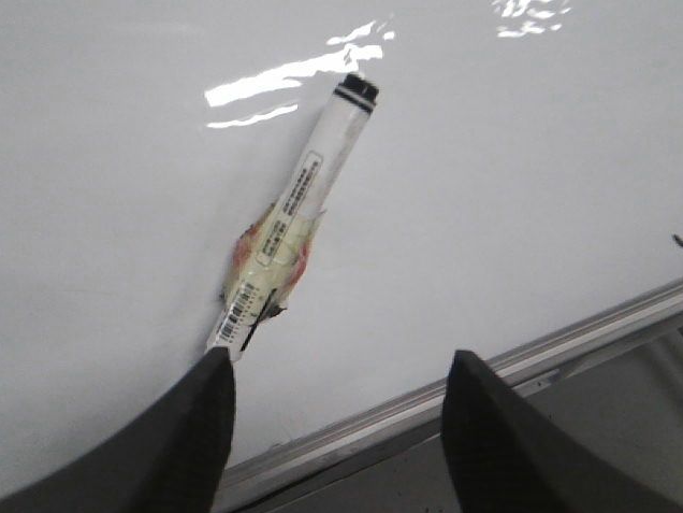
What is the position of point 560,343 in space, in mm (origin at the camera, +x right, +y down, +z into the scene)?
(114, 45, 280)

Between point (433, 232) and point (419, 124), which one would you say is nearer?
point (419, 124)

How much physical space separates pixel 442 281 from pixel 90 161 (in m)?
0.154

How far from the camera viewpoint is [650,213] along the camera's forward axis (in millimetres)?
268

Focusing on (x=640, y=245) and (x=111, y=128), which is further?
(x=640, y=245)

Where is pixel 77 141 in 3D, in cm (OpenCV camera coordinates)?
(-8.9, -3.9, 17.9)

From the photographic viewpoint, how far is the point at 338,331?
0.788 ft

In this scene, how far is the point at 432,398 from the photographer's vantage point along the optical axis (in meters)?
0.267

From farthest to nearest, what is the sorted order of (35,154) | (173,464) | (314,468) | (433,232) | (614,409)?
(614,409), (314,468), (433,232), (35,154), (173,464)

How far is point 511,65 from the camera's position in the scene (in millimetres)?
213

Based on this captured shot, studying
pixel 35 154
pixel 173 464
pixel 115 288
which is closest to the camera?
pixel 173 464

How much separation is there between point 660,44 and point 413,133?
0.119m

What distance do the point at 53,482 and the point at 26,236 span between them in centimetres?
14.4

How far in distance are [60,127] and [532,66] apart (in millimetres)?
179

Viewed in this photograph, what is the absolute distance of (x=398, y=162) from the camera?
0.216 meters

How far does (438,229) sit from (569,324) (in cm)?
10.1

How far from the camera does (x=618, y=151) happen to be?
0.246 meters

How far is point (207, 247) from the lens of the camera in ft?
0.678

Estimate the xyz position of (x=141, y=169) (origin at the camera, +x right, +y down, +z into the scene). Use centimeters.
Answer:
(-7.1, -3.1, 18.8)

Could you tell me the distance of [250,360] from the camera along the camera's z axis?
0.764ft

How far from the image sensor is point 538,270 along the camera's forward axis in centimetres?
26.0

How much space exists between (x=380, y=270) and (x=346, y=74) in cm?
8.5

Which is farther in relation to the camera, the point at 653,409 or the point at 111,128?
the point at 653,409
